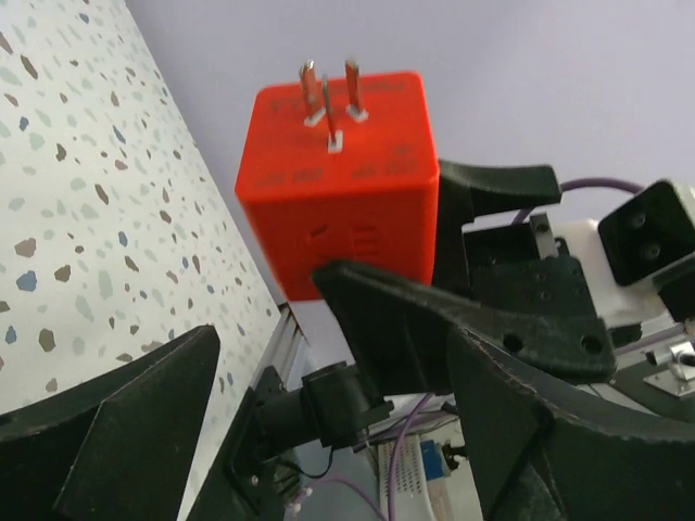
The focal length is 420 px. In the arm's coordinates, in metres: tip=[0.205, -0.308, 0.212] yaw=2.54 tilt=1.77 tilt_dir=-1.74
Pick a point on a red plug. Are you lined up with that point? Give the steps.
Red plug: pixel (339, 178)
Going straight down, the gripper lands at: (331, 333)
Gap right in the image ≈ -0.049 m
Gap up in the image ≈ -0.007 m, after correcting for the viewing angle (in raw pixels, the point is above the landing spot)
Image right, in the arm's axes = (cos(yaw), sin(yaw)) = (cos(2.54), sin(2.54)) = (-0.824, 0.566)
Image up, in the arm's axes = (-sin(yaw), cos(yaw)) = (-0.566, -0.824)
Move = gap right · image right + gap up · image up = -0.049 · (-0.824, 0.566) + (-0.007) · (-0.566, -0.824) = (0.044, -0.022) m
Goal = tip + move = (0.205, -0.308) + (0.044, -0.022) = (0.249, -0.330) m
Length of the move = √(0.044² + (-0.022)²) = 0.049 m
Lined up (within 0.02 m)? 0.049 ≥ 0.02, so no
